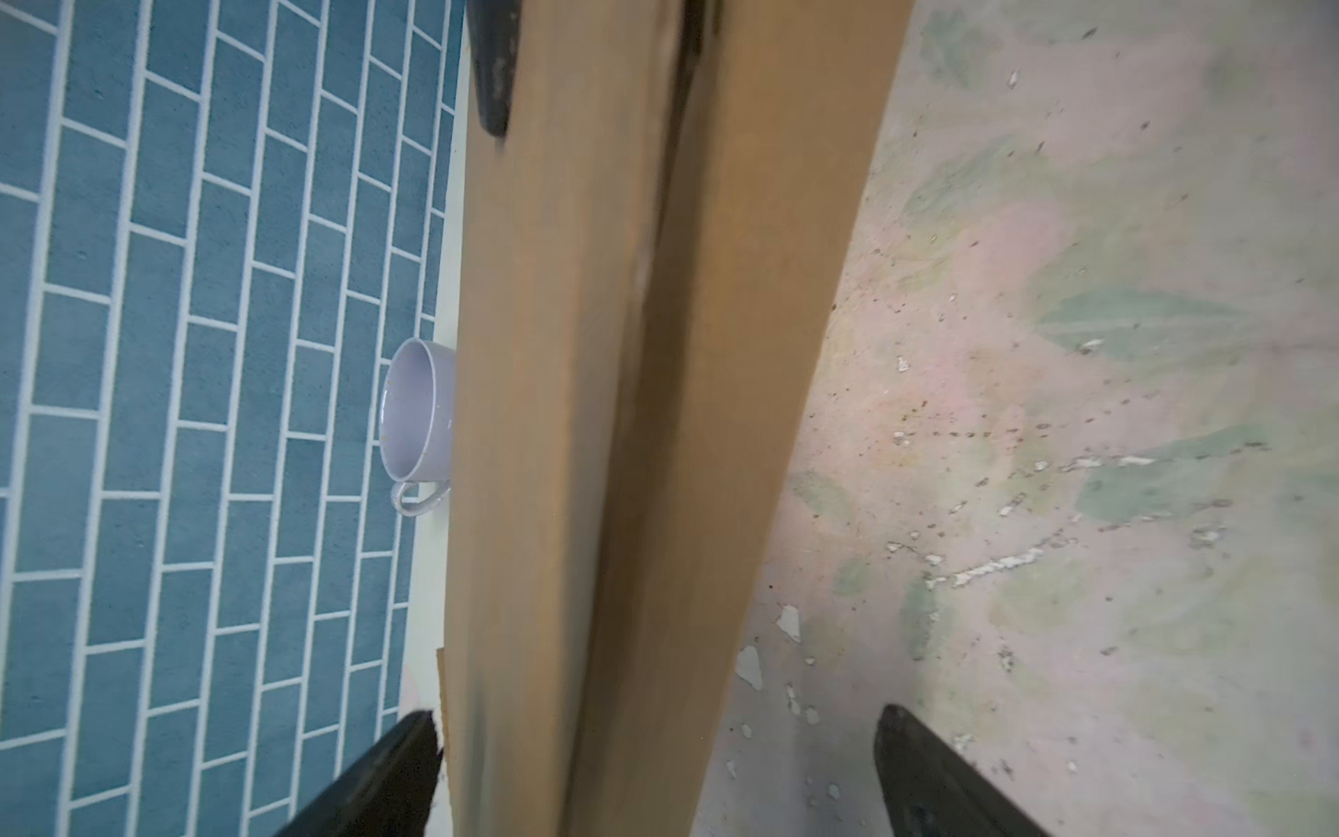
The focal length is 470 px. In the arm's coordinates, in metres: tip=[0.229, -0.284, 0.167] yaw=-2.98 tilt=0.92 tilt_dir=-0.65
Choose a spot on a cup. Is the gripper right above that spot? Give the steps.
Cup: at (415, 396)
Spot straight below the gripper: (890, 607)
Error right in the image ≈ -0.388 m
Error up in the image ≈ 0.147 m
Image right, in the arm's axes = (cos(yaw), sin(yaw)) = (cos(-2.98), sin(-2.98)) = (-0.987, -0.161)
Image up, in the arm's axes = (-sin(yaw), cos(yaw)) = (0.161, -0.987)
Move = error right × image right + error up × image up = -0.388 × (-0.987, -0.161) + 0.147 × (0.161, -0.987) = (0.407, -0.083) m
Target = tip + move = (0.229, -0.284) + (0.407, -0.083) = (0.636, -0.367) m
Distance to move = √(0.407² + (-0.083)²) = 0.415 m
Lined up (within 0.02 m)? 0.415 ≥ 0.02, so no
